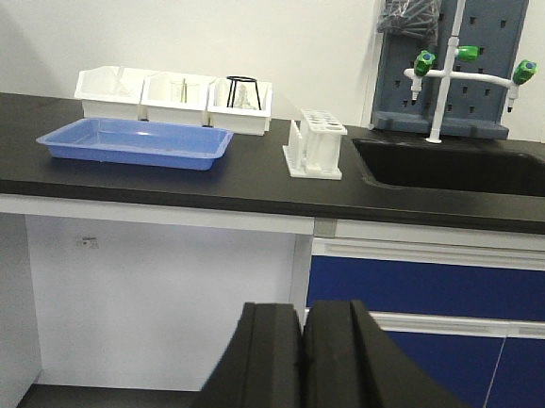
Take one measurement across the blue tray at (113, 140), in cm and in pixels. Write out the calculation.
True size ≈ 33.0 cm
Edges: (47, 134), (224, 150)
Size in pixels = √((224 - 47)² + (150 - 134)²) = 178 px
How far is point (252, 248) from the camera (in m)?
1.192
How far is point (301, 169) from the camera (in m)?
0.906
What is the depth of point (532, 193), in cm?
123.5
